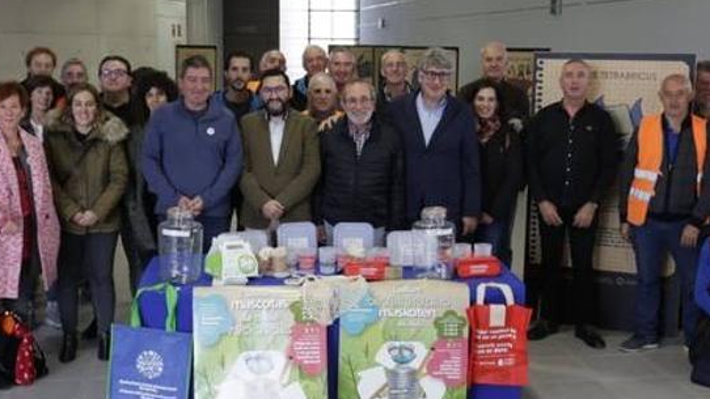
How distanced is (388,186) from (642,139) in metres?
1.41

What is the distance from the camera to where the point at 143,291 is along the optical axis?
3.41m

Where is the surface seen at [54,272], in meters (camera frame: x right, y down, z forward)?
(-1.48, 0.36, 4.31)

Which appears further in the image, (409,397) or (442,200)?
(442,200)

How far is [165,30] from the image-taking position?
15696 mm

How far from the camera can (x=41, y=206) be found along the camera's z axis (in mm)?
4195

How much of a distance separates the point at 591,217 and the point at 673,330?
2.87 ft

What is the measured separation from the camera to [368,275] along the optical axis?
3457mm

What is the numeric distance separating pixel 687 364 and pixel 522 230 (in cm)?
292

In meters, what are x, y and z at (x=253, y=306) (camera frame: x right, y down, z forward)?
(-0.37, 0.39, 3.21)

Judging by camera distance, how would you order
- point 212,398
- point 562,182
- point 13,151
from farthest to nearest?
point 562,182, point 13,151, point 212,398

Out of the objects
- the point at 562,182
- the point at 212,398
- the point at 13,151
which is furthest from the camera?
the point at 562,182

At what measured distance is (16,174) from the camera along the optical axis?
4.11m

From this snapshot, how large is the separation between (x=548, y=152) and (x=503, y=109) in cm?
38

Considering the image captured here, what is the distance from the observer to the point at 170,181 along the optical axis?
14.3 feet

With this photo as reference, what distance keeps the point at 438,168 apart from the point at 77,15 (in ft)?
23.8

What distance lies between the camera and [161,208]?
4.47m

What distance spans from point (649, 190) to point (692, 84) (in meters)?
0.73

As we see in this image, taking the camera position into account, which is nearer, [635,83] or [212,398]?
[212,398]

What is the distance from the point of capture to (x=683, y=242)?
4.63 m

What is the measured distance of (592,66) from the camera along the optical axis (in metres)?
5.06

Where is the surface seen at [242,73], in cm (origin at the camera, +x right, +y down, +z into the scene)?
(-76, -85, 593)

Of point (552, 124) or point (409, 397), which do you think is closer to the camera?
point (409, 397)
